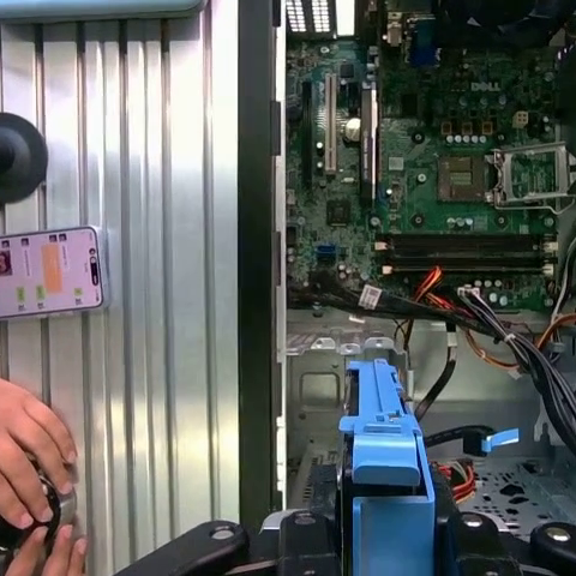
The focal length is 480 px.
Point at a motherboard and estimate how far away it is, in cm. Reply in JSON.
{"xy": [429, 161], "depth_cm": 42.8}
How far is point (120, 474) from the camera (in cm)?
44.8
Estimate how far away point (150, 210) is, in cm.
44.6
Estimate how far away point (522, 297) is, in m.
0.43
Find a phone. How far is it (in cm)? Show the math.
Pixel: (45, 273)
Endpoints: (30, 233), (38, 314)
Apparent size = √((38 - 30)² + (314 - 233)²) = 81 px
True size ≈ 7.6 cm
Distance = focal length × true size / apparent size = 480 × 7.6 / 81 = 45.0 cm
